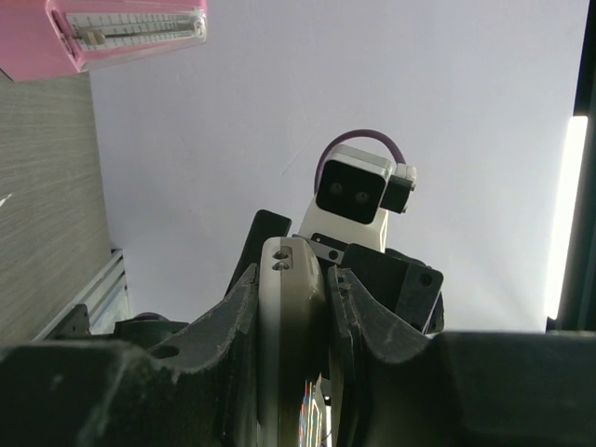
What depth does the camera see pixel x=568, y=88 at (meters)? 0.795 meters.
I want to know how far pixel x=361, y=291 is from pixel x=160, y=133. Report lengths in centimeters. 66.8 centimeters.
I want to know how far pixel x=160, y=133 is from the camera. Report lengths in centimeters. 70.6 centimeters.
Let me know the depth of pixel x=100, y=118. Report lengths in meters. 0.681 meters.
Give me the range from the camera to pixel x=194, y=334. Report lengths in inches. 3.3 inches.
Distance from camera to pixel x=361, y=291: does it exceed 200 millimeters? No.
